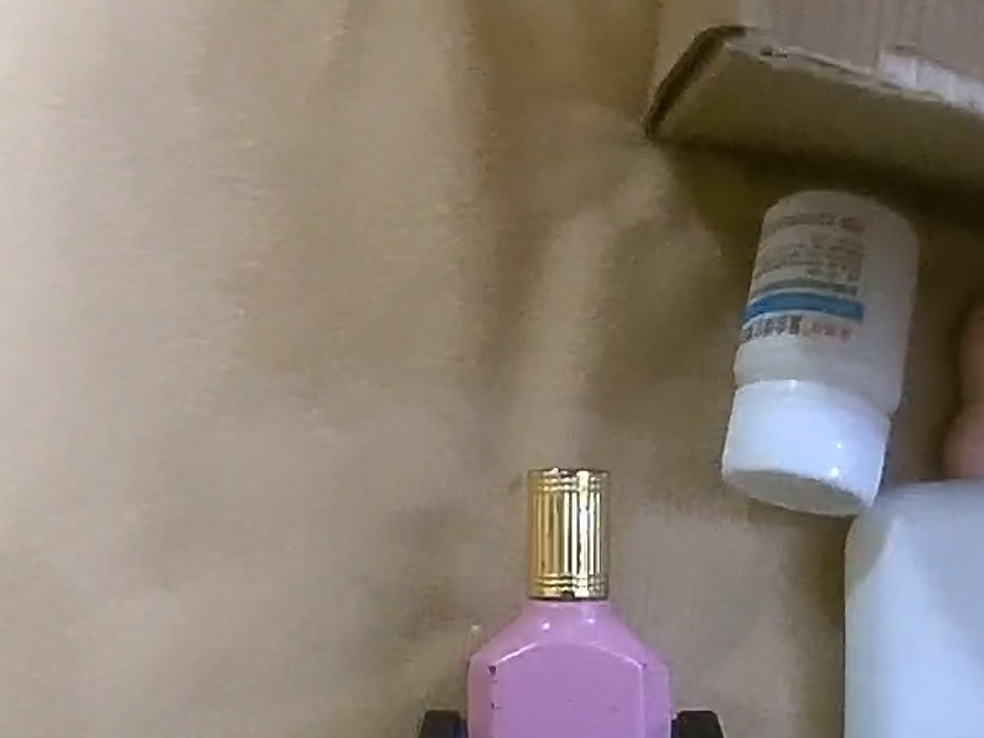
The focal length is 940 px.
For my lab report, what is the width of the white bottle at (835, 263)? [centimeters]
Probably around 2.6 cm.

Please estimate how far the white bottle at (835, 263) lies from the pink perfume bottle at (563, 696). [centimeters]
That's roughly 7.9 cm.

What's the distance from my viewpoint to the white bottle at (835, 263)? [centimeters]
I'd say 13.8 cm.

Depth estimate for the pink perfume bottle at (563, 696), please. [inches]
Roughly 4.2 in.

